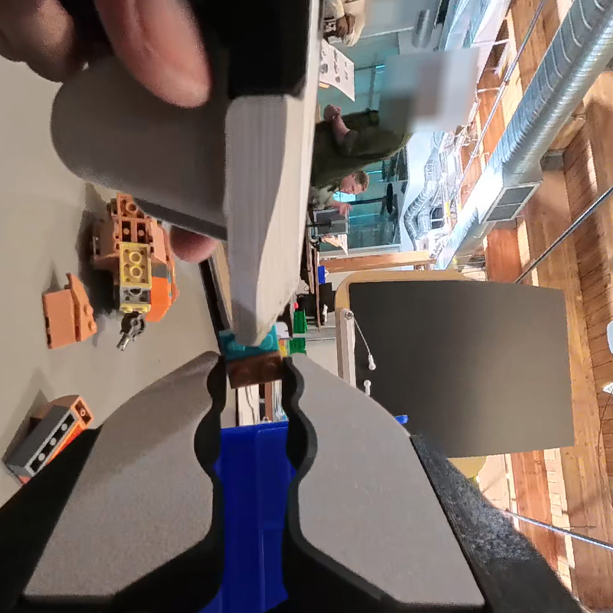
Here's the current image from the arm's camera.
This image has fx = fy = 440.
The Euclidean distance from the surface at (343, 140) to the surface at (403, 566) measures 2.602 metres.
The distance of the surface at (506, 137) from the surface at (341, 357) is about 4.408 metres.
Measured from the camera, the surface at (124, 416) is 0.092 metres away.
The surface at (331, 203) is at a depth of 4.383 metres.
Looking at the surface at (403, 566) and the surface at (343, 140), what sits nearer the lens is the surface at (403, 566).
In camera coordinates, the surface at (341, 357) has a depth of 0.703 metres.
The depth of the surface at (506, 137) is 4.500 metres.
